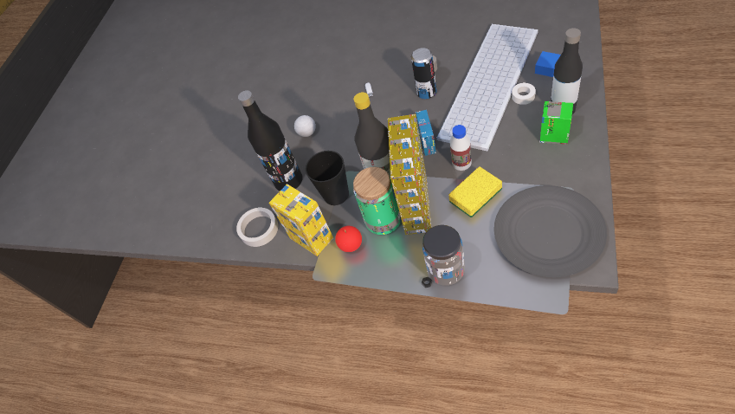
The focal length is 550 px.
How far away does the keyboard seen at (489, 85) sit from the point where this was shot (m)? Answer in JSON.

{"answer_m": 1.44}

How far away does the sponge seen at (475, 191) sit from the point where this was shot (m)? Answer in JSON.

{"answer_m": 1.25}

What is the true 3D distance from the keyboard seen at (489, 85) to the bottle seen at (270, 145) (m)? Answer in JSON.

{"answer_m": 0.59}

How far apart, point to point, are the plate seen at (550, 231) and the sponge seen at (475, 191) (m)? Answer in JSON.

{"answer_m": 0.18}

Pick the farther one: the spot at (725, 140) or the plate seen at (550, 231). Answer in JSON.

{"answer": "spot at (725, 140)"}

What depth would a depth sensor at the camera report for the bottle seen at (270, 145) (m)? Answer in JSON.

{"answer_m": 1.25}

